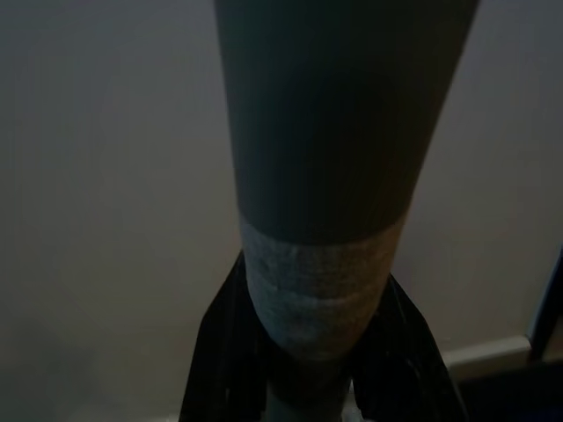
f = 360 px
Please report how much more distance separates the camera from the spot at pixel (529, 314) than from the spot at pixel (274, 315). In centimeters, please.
About 46.9 centimeters
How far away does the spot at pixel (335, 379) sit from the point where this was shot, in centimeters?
About 7.1 centimeters
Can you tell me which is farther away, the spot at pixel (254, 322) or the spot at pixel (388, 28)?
The spot at pixel (254, 322)
